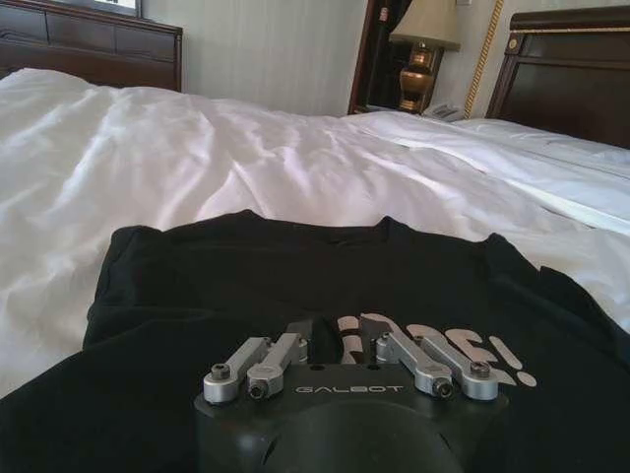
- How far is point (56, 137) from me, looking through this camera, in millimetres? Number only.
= 598
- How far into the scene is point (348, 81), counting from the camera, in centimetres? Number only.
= 360.0
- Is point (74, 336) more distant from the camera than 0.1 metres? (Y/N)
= Y.
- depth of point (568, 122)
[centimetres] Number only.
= 180.8
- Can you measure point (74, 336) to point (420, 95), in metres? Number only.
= 2.578
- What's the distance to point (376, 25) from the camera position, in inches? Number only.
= 130.9
